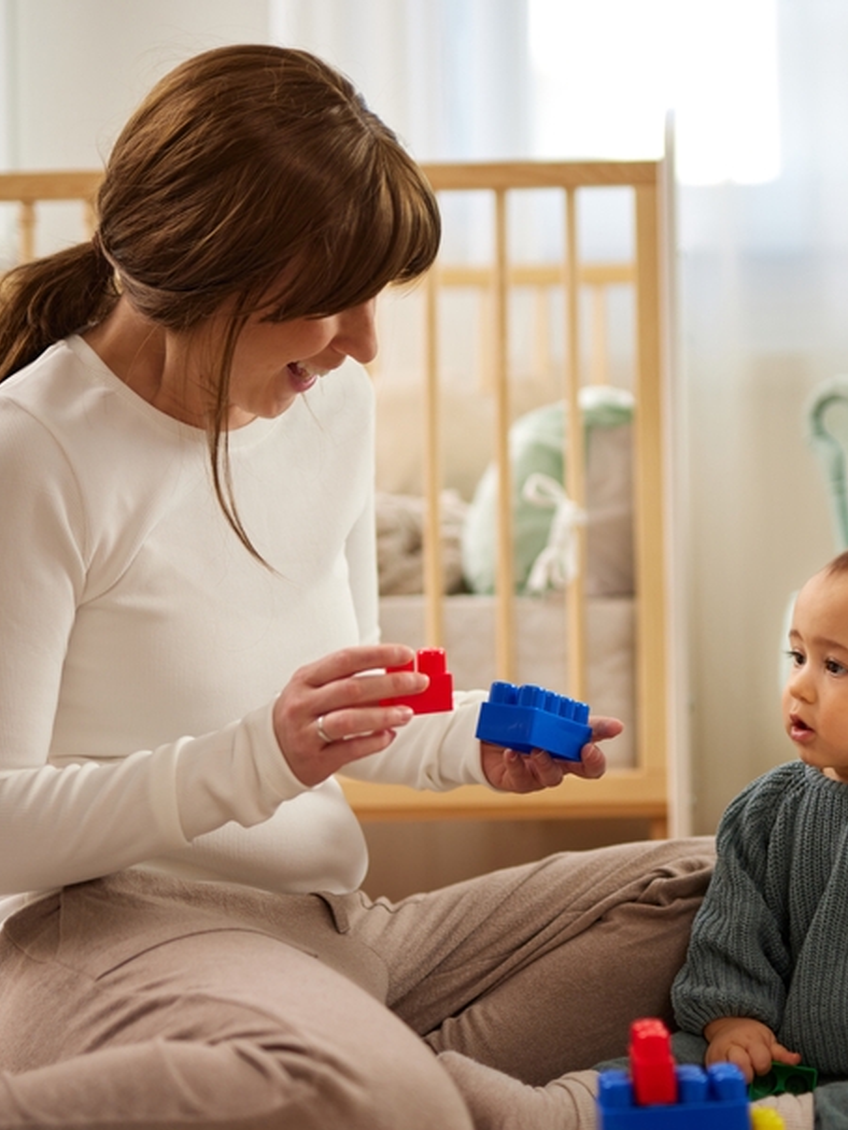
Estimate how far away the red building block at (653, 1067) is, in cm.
82.7
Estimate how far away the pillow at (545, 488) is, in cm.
193.1
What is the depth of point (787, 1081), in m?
1.021
